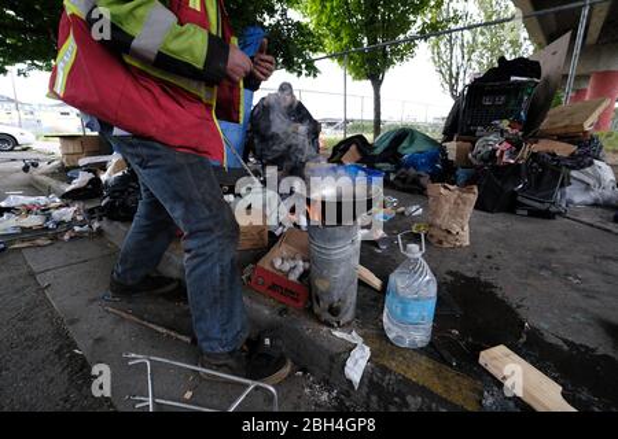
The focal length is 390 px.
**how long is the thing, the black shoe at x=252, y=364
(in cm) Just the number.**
26

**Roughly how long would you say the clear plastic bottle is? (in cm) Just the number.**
30

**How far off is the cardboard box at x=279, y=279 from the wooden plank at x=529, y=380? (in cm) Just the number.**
77

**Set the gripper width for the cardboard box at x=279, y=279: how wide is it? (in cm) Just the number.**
25

